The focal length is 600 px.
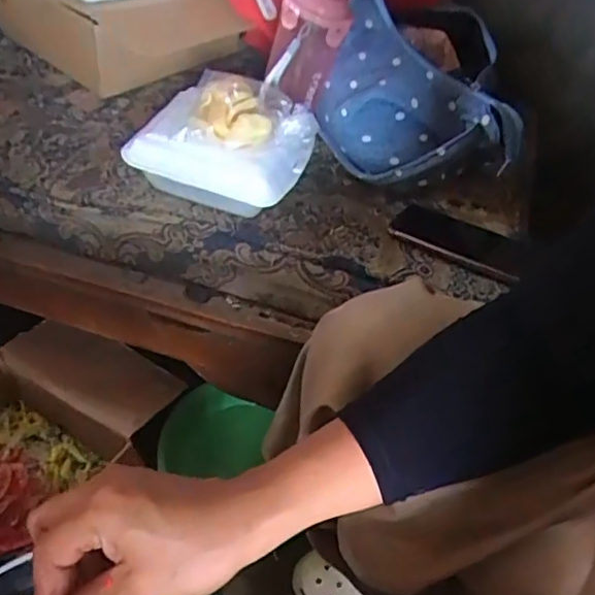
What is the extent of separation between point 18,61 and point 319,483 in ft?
2.451

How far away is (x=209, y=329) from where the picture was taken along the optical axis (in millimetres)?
652

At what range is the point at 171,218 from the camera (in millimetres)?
652

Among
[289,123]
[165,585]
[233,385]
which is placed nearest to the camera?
[165,585]

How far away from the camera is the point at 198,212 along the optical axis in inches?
25.77

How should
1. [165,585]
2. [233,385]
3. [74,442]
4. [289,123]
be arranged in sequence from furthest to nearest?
1. [74,442]
2. [233,385]
3. [289,123]
4. [165,585]

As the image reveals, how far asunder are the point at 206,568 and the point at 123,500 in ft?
0.181

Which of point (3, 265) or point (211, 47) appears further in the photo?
point (211, 47)

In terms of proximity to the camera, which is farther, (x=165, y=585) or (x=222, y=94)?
(x=222, y=94)

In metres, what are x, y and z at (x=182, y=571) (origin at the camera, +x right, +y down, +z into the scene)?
(-0.058, 0.138, 0.304)

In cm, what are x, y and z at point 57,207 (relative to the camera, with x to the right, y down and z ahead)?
(-26.4, -9.8, 65.7)

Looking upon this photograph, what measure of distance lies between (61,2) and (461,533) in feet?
2.301

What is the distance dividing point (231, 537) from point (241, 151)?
16.24 inches

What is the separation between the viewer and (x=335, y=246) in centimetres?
65.0

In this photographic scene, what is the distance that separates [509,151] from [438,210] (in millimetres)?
101

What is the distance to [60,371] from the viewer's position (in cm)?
75.2

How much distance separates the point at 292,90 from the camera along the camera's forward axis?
2.375ft

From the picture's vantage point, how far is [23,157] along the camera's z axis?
27.60 inches

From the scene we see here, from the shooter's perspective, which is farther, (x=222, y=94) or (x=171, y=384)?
(x=171, y=384)

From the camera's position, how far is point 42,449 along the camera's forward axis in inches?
29.90

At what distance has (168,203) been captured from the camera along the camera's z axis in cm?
66.2

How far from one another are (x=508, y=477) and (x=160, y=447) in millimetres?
476

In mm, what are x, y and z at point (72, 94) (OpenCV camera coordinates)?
(-290, -262, 772)
